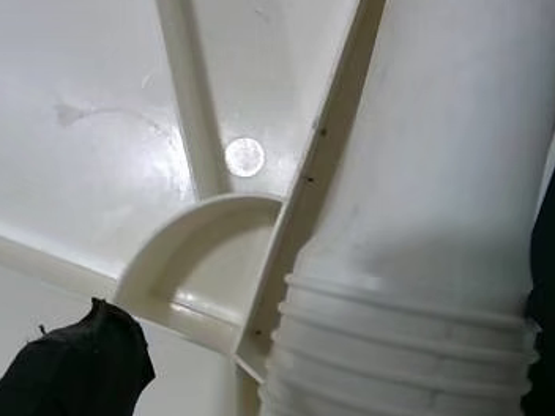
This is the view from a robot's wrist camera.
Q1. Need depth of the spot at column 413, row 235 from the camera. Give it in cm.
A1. Around 11.1 centimeters

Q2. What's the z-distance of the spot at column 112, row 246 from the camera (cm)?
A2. Around 17.1 centimeters

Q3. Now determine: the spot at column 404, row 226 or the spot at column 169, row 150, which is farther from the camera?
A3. The spot at column 169, row 150

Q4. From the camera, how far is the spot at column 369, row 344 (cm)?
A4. Around 10.7 centimeters

